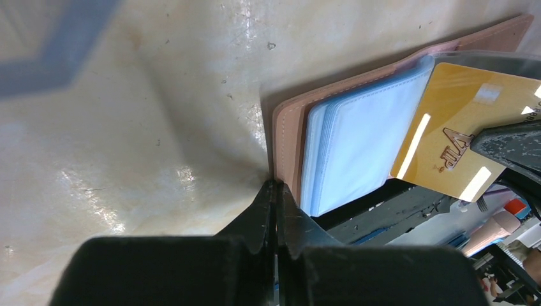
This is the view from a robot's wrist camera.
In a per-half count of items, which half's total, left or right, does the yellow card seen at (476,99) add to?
Right
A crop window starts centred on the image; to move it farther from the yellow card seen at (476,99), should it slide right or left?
Left
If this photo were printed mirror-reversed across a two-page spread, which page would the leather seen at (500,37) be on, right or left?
Left
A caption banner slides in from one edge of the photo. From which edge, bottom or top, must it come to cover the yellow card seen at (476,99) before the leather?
Bottom
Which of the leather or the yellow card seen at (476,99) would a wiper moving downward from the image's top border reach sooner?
The leather
